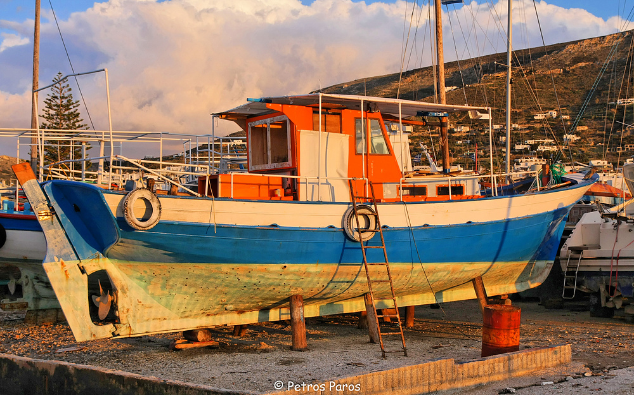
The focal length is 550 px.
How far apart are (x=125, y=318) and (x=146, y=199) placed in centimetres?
198

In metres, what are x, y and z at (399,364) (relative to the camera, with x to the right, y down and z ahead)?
(1.20, 2.41, 7.90)

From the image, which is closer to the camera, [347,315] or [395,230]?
[395,230]

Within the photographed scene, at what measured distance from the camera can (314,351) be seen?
9.38 metres

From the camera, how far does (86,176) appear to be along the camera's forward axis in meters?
27.6

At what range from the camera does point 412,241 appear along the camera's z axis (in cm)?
1017

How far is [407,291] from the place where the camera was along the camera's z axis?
36.0 ft

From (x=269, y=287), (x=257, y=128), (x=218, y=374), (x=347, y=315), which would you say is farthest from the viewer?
(x=347, y=315)

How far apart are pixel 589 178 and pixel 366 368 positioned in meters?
8.58

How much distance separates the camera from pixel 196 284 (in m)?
9.00

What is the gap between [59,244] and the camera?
27.5 ft

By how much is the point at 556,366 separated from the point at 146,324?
6.28 meters

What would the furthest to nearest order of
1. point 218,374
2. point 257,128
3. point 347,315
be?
point 347,315 → point 257,128 → point 218,374

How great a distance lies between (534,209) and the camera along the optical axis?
39.1ft

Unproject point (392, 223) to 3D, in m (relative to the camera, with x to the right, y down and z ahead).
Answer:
(1.37, 0.48, 9.95)

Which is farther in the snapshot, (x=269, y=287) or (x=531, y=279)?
(x=531, y=279)

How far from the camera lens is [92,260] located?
28.1 feet

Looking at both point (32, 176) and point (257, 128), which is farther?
point (257, 128)

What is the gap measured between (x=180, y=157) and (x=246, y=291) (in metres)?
17.6

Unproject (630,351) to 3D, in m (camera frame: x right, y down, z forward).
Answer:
(5.22, 2.56, 9.09)

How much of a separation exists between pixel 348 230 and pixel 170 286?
313cm

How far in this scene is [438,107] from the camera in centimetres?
1115

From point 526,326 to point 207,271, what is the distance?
7.19 metres
